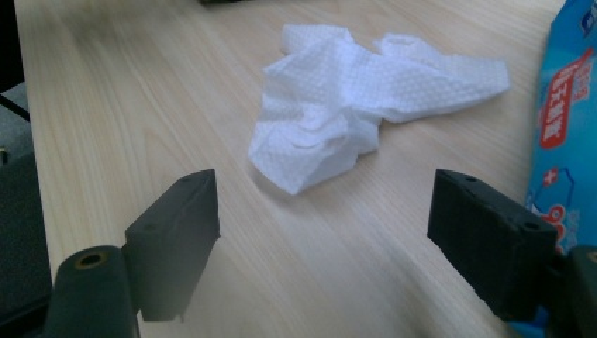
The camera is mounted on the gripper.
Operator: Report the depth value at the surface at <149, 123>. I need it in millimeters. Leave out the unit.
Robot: 203
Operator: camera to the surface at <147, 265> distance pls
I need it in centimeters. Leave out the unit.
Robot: 6.5
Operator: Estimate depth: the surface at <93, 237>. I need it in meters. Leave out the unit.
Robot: 0.162
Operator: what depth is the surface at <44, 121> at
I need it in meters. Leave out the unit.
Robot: 0.224
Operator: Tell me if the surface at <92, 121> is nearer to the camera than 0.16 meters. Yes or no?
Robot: No
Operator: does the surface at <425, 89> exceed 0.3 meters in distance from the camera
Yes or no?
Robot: No
